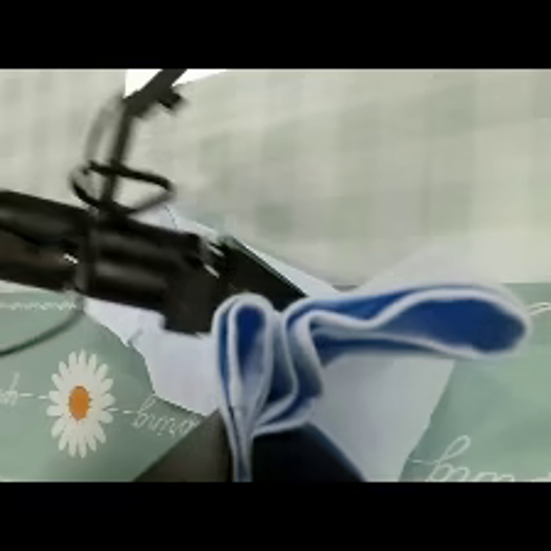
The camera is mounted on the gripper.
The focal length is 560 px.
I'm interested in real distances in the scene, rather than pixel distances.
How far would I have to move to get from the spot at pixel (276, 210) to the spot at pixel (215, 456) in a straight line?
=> 40.3 cm
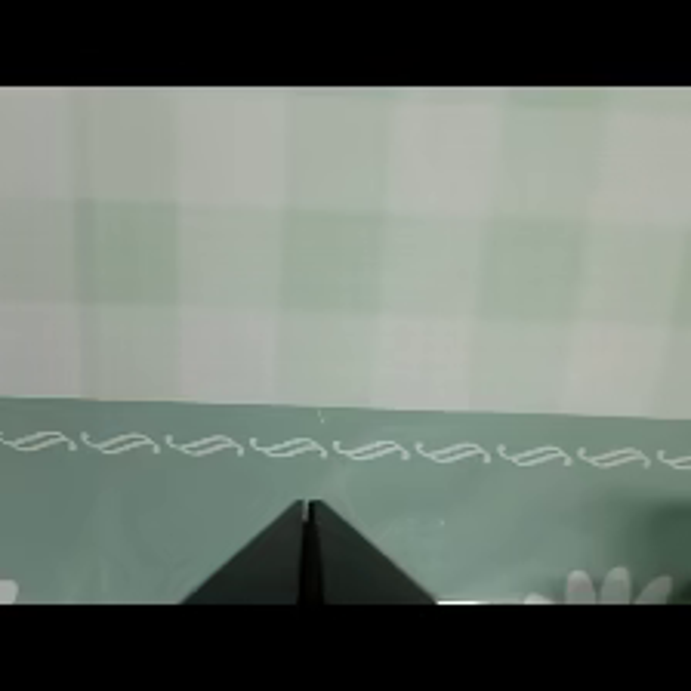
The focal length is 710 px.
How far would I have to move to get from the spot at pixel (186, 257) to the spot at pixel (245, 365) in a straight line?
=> 5.1 cm
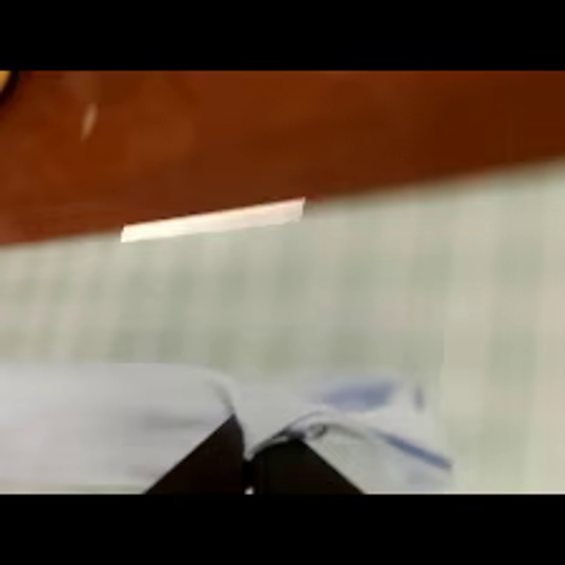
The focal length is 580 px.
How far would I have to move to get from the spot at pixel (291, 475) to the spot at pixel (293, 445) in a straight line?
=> 1.8 cm
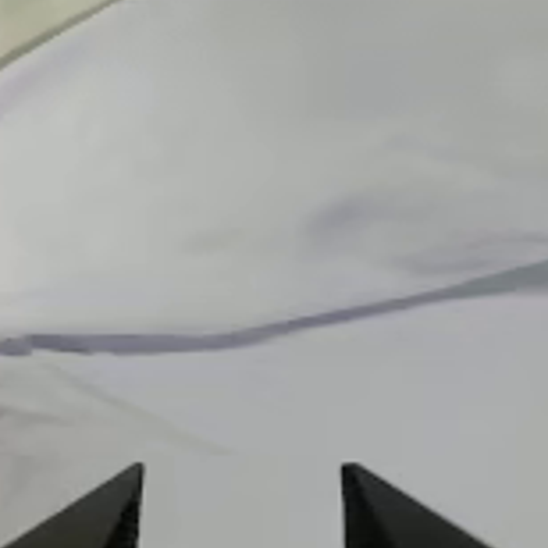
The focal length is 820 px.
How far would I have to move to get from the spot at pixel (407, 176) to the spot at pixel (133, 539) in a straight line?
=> 17.2 cm
